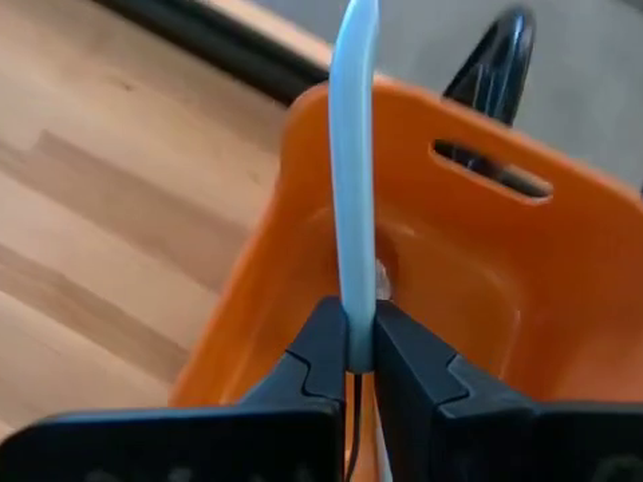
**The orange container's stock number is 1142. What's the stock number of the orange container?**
1142

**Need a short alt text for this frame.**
Gripper holding a light blue object over a container

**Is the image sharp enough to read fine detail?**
No, it's soft and a bit blurry throughout.

**the surface at 543,313 further from lens than the point near 355,147
(Y/N)**
Y

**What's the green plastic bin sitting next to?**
The bin is orange, not green; it's by a wood-look surface.

